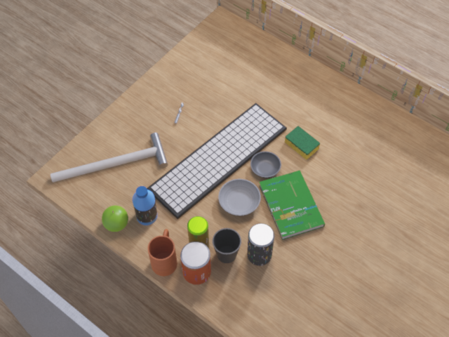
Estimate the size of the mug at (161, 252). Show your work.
Real span ≈ 10.8 cm
Edge pixels: (158, 236), (167, 275)
Span in the image = √((167 - 158)² + (275 - 236)²) = 40 px
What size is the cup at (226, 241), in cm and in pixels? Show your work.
Real span ≈ 8.9 cm
Edge pixels: (226, 228), (226, 262)
Span in the image = 262 - 228 = 34 px
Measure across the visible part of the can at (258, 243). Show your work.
Real span ≈ 6.3 cm
Edge pixels: (247, 243), (272, 245)
Span in the image = √((272 - 247)² + (245 - 243)²) = 25 px
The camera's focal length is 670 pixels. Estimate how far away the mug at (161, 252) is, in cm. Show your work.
Distance = focal length × real span / span in the image = 670 × 10.8 / 40 = 180.9 cm
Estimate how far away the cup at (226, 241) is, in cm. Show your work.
Distance = focal length × real span / span in the image = 670 × 8.9 / 34 = 175.4 cm
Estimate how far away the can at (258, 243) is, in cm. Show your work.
Distance = focal length × real span / span in the image = 670 × 6.3 / 25 = 168.8 cm
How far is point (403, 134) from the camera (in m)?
1.977
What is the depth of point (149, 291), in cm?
253.1
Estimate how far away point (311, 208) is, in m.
1.823
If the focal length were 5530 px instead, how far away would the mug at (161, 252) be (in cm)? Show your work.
Distance = focal length × real span / span in the image = 5530 × 10.8 / 40 = 1493.1 cm
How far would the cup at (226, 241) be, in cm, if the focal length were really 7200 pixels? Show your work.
Distance = focal length × real span / span in the image = 7200 × 8.9 / 34 = 1884.7 cm
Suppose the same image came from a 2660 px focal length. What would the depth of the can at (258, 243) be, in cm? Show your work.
Distance = focal length × real span / span in the image = 2660 × 6.3 / 25 = 670.3 cm
